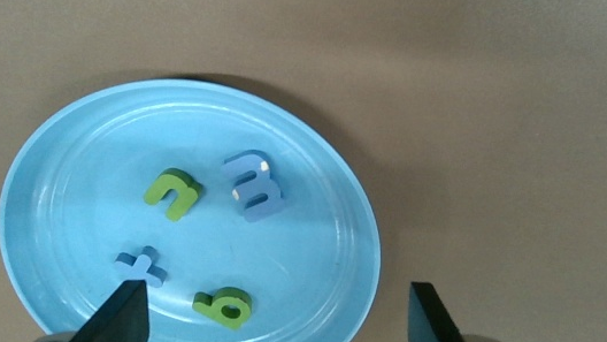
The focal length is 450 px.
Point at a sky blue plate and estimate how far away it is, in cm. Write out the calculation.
Pixel: (51, 157)
Opposite edges: (32, 135), (350, 341)
Apparent size = sqrt((350 - 32)**2 + (341 - 135)**2) = 379 px
Real size ~ 19.6 cm
Distance from the camera = focal length * real size / apparent size = 450 * 19.6 / 379 = 23.3 cm
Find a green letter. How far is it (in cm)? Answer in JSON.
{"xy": [175, 179], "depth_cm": 23.1}
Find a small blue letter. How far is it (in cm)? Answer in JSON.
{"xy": [140, 264], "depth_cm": 25.2}
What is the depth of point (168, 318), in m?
0.274
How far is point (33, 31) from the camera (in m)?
0.217
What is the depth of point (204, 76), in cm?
22.4
